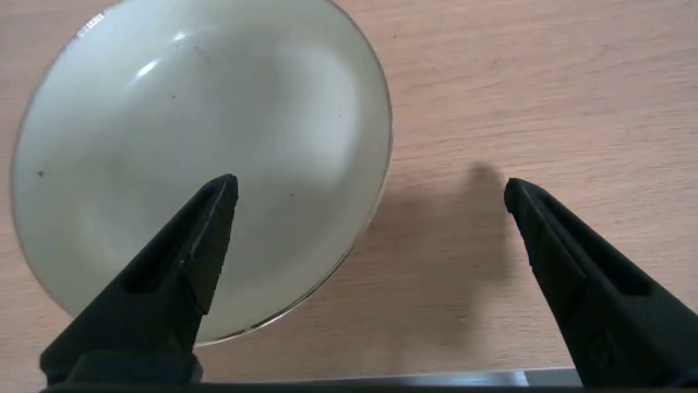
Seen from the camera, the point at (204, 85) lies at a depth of 167 mm.
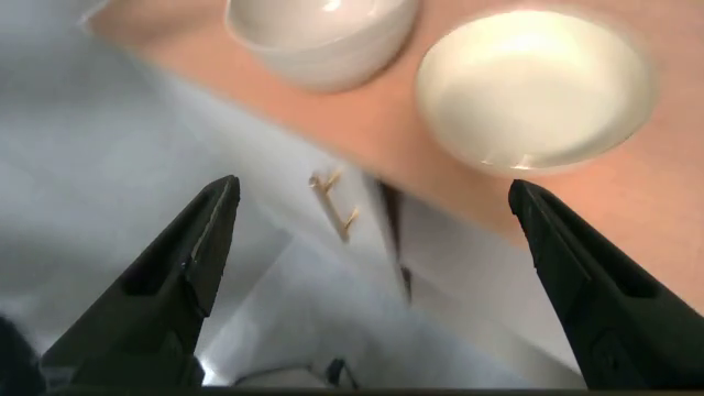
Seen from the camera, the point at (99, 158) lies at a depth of 483 mm.
